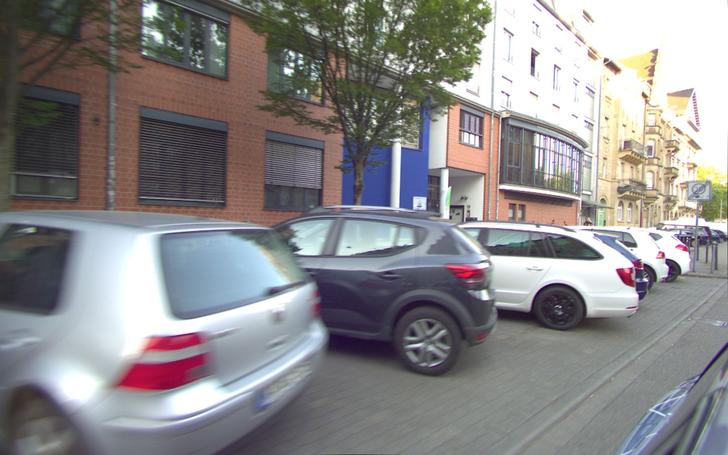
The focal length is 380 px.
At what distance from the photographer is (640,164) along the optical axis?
132 feet

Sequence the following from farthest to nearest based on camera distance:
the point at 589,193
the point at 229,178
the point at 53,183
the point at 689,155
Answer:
1. the point at 689,155
2. the point at 589,193
3. the point at 229,178
4. the point at 53,183

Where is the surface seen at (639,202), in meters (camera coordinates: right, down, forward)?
(29.76, -2.14, 40.01)

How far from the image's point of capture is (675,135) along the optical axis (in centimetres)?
5324

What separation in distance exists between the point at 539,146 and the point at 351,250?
23.2 meters

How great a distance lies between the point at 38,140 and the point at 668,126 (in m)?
64.3

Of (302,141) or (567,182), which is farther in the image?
(567,182)

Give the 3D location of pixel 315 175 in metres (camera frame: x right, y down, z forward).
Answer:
(-1.61, -1.66, 13.74)

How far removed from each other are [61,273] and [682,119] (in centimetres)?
7771

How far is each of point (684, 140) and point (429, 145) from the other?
61.4 meters

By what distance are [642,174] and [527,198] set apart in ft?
90.7

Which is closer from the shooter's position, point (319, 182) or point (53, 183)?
point (53, 183)

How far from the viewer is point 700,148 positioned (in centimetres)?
6646

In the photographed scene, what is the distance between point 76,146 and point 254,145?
4.62 meters

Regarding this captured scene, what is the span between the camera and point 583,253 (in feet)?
17.7

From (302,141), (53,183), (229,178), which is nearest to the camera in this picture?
(53,183)

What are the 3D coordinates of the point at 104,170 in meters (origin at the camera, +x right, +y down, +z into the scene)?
(-6.42, -1.28, 9.50)

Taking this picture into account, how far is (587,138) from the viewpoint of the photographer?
104 feet

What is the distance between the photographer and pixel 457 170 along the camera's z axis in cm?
2043

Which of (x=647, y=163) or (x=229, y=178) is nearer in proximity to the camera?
(x=229, y=178)

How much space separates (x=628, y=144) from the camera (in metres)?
35.6

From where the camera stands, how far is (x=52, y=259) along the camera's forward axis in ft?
6.40

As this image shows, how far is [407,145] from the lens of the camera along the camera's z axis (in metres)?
18.1
